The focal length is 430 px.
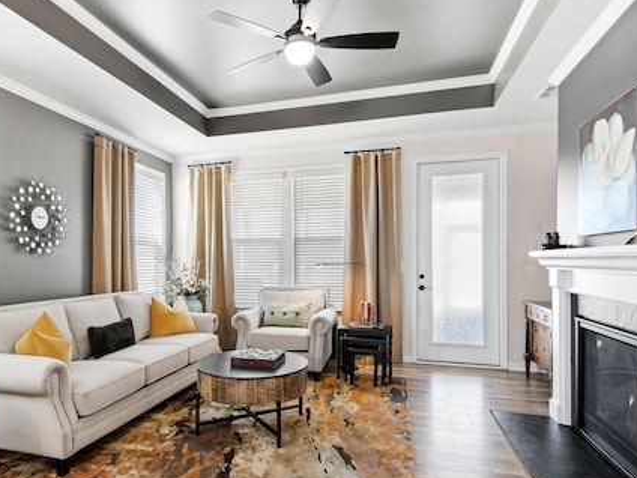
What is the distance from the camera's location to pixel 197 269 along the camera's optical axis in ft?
18.1

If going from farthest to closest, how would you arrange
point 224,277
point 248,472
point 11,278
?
1. point 224,277
2. point 11,278
3. point 248,472

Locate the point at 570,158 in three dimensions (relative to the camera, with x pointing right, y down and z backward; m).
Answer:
(1.85, -0.58, -3.49)

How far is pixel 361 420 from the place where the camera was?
3237mm

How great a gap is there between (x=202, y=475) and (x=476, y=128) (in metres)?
4.42

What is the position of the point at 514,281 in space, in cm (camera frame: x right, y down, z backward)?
(209, 48, -492)

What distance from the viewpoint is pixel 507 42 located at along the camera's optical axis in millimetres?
3664

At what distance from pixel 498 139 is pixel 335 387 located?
10.6 ft

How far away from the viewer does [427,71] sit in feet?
14.1

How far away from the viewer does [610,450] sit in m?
2.69

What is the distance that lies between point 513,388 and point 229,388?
284 cm

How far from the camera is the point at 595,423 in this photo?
2.94 m

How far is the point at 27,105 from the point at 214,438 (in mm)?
3099

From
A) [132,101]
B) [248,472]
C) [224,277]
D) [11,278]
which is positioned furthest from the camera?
[224,277]

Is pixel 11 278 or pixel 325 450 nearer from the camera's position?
pixel 325 450

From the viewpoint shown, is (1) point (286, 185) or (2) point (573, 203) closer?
(2) point (573, 203)

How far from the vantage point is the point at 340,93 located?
4.69 m

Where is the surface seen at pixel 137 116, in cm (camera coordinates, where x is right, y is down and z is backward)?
(-181, -121, -417)

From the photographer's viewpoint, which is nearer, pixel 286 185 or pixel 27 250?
pixel 27 250

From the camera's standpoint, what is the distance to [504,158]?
5.02m

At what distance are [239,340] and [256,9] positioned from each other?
301cm

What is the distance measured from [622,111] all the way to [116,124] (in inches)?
167

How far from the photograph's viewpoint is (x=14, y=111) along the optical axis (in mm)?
3320
